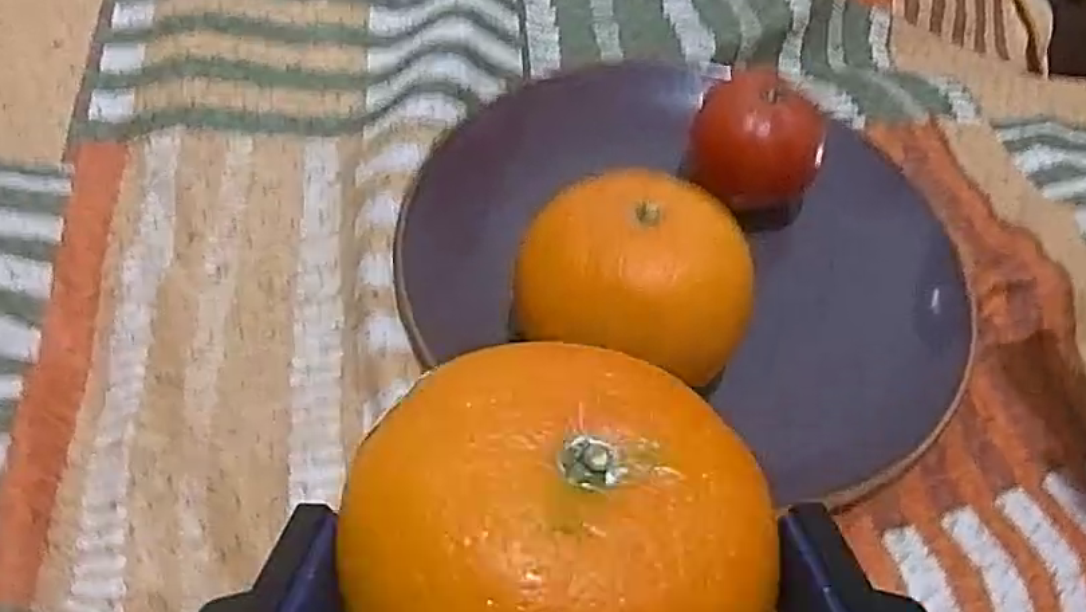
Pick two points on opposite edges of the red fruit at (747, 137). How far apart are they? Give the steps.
Real span ~ 4.7 cm
Edge pixels: (702, 102), (809, 187)
Apparent span = sqrt((809 - 702)**2 + (187 - 102)**2) = 137 px
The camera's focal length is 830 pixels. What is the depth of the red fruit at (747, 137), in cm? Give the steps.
Distance = focal length * real span / apparent span = 830 * 4.7 / 137 = 28.5 cm
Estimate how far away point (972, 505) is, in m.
0.22
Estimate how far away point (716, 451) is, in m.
0.10
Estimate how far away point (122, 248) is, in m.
0.26
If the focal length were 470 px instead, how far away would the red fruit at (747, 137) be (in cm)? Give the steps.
Distance = focal length * real span / apparent span = 470 * 4.7 / 137 = 16.1 cm
